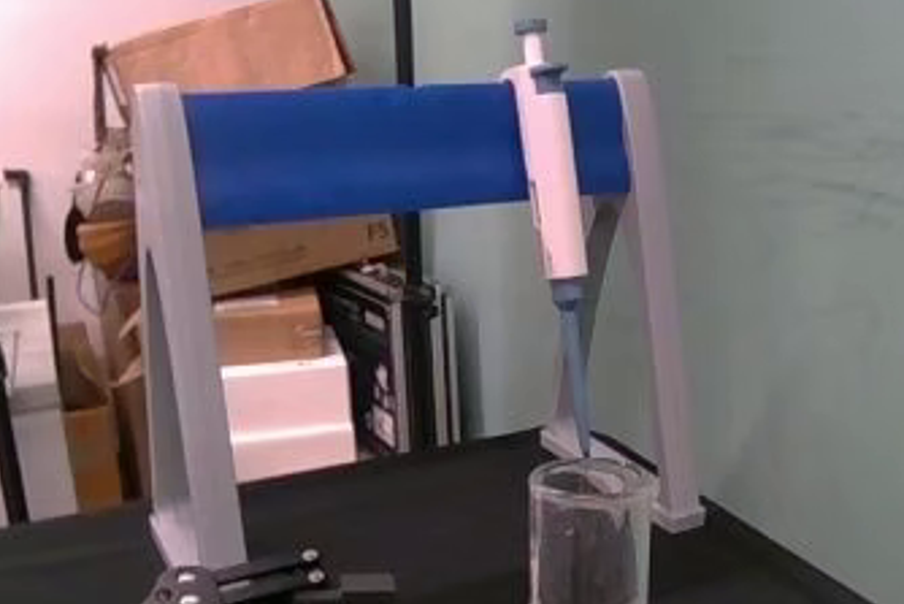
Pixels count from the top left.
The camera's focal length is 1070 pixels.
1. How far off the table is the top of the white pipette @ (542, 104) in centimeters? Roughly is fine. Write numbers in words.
twenty-seven centimetres
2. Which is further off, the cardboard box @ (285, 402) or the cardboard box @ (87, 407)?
the cardboard box @ (87, 407)
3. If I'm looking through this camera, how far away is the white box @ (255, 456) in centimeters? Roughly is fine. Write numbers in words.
one hundred seventy centimetres
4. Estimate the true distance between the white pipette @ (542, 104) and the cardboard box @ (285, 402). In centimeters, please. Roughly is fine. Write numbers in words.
one hundred twenty centimetres
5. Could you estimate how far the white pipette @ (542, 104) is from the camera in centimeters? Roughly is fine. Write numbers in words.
fifty-eight centimetres
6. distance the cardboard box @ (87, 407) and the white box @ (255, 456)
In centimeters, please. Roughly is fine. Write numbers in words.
fifty-three centimetres
